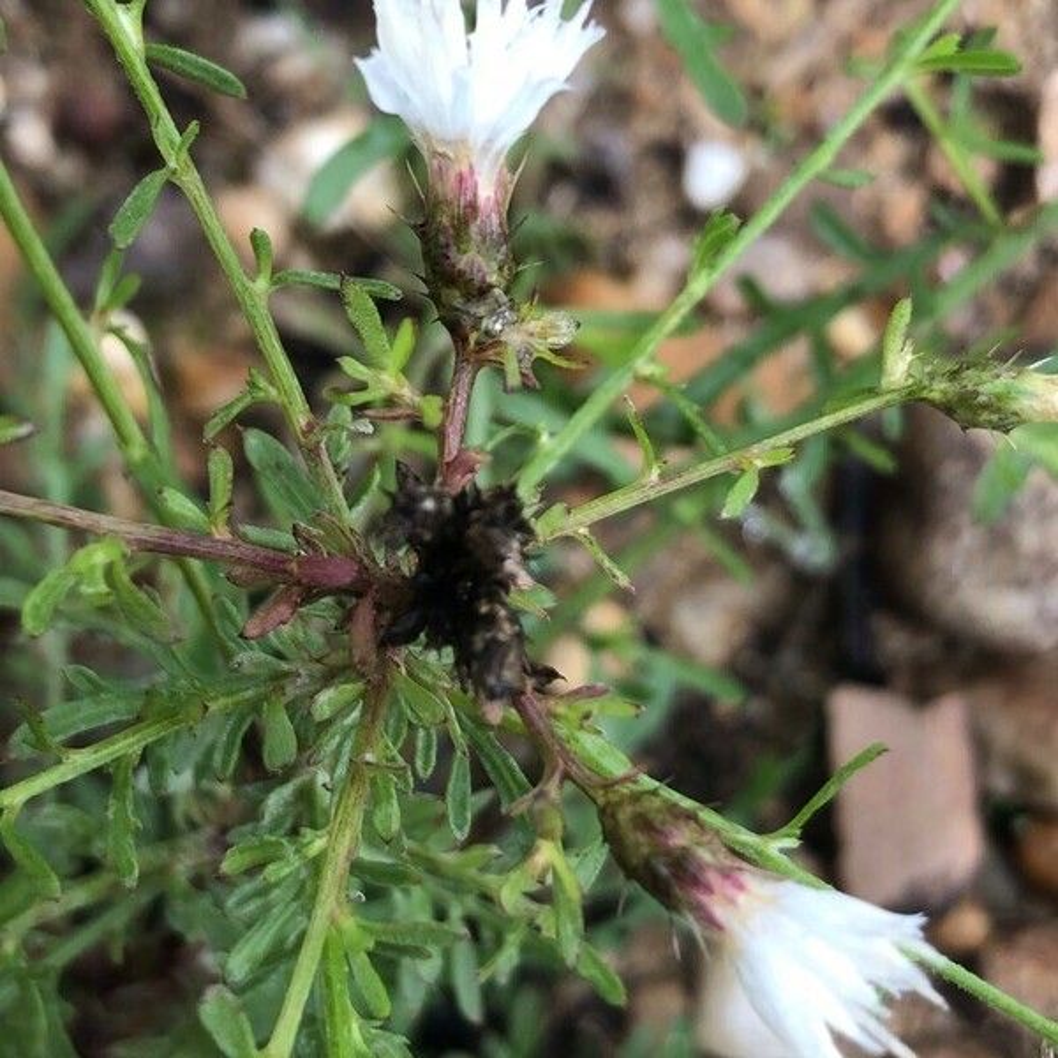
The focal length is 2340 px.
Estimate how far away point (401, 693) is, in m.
0.183
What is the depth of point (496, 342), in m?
0.182
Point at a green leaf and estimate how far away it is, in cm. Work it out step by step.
Position in the image: (122, 822)
Edge pixels: (122, 757), (126, 887)
Size in the image = √((126 − 122)² + (887 − 757)²) = 130 px
Actual size ≈ 1.0 cm
Distance = focal length × actual size / size in the image = 2340 × 1.0 / 130 = 18.0 cm
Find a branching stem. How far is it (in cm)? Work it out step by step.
Position in the image: (332, 864)
Edge pixels: (283, 1055), (385, 670)
Size in the image = √((385 − 283)² + (1055 − 670)²) = 398 px
Actual size ≈ 3.0 cm
Distance = focal length × actual size / size in the image = 2340 × 3.0 / 398 = 17.6 cm
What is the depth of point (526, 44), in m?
0.180
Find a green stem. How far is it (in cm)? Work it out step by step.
Position in the image: (718, 466)
Edge pixels: (542, 536), (912, 392)
Size in the image = √((912 − 542)² + (536 − 392)²) = 397 px
Actual size ≈ 3.1 cm
Distance = focal length × actual size / size in the image = 2340 × 3.1 / 397 = 18.3 cm
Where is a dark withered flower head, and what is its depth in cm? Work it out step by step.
Position in the image: (464, 581)
Edge pixels: (402, 464), (496, 704)
Size in the image = √((496 − 402)² + (704 − 464)²) = 258 px
Actual size ≈ 1.9 cm
Distance = focal length × actual size / size in the image = 2340 × 1.9 / 258 = 17.2 cm
